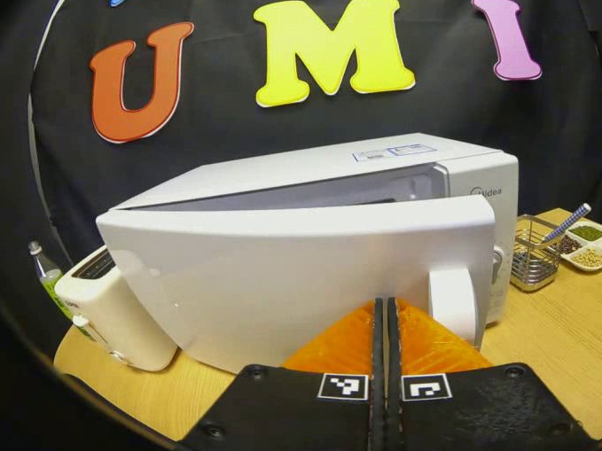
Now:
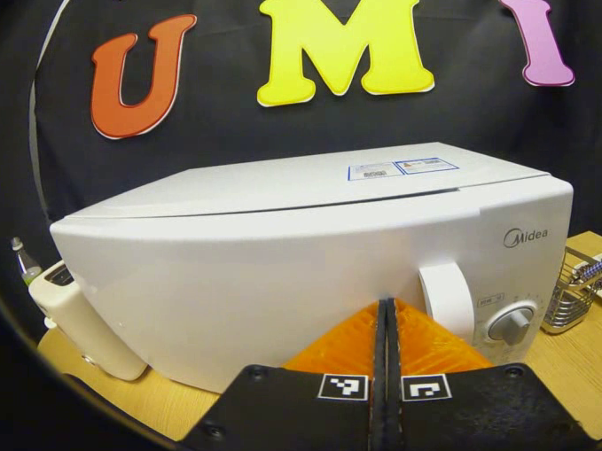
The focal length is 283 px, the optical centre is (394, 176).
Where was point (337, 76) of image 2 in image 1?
[328, 78]
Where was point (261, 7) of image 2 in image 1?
[255, 15]
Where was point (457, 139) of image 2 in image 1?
[436, 130]
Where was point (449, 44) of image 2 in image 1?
[427, 45]
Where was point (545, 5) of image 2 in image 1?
[515, 6]
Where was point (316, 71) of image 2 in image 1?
[309, 73]
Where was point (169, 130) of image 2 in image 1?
[172, 132]
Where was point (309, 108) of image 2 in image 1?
[304, 107]
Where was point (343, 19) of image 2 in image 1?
[331, 26]
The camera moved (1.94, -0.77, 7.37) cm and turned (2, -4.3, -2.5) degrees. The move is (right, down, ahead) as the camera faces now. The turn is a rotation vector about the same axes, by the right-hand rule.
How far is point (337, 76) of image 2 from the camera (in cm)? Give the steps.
Same point in image 1: (328, 78)
Lens distortion: too large to triangulate
Depth ≈ 49.2 cm
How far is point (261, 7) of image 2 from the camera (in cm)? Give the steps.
Same point in image 1: (255, 15)
Lens distortion: too large to triangulate
Depth ≈ 43.2 cm
